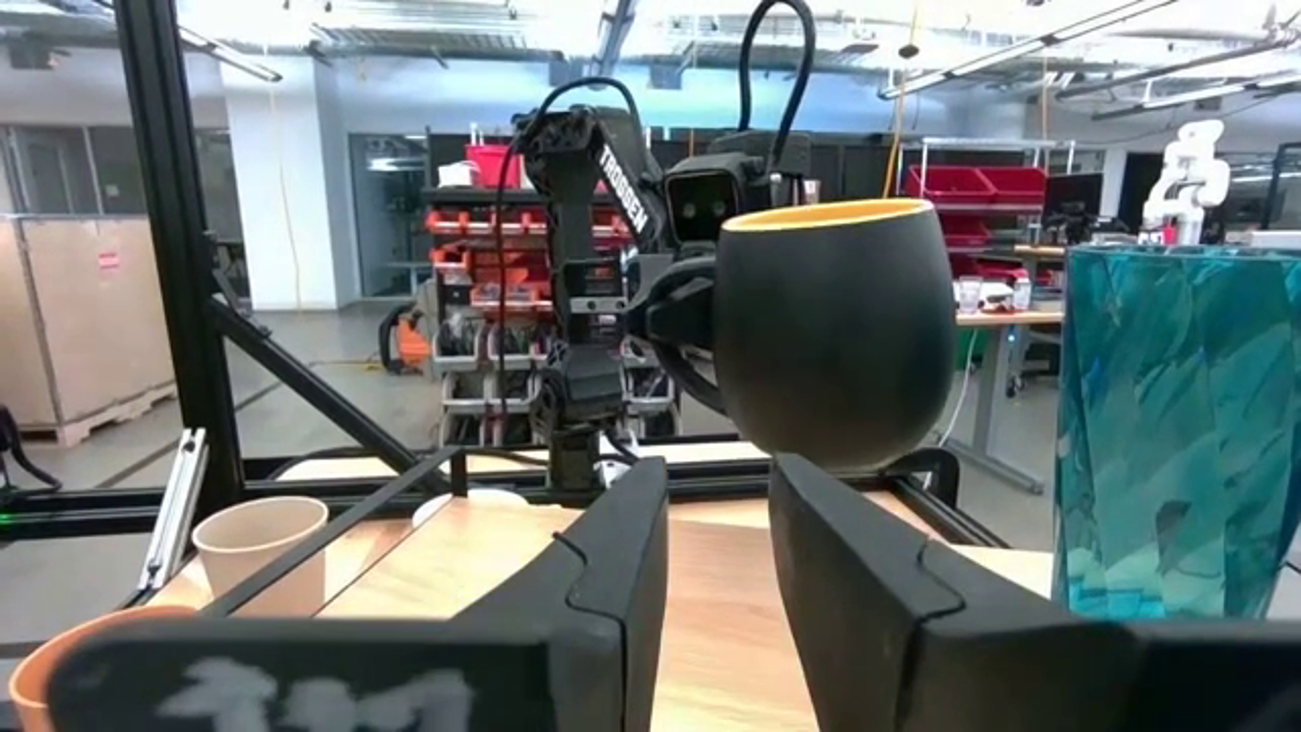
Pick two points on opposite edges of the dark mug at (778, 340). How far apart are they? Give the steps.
Actual size ≈ 14.0 cm
Edge pixels: (657, 350), (955, 327)
Apparent size = sqrt((955 - 657)^2 + (350 - 327)^2) = 299 px
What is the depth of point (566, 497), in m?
0.70
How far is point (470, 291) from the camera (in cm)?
228.2
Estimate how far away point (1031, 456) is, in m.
3.02
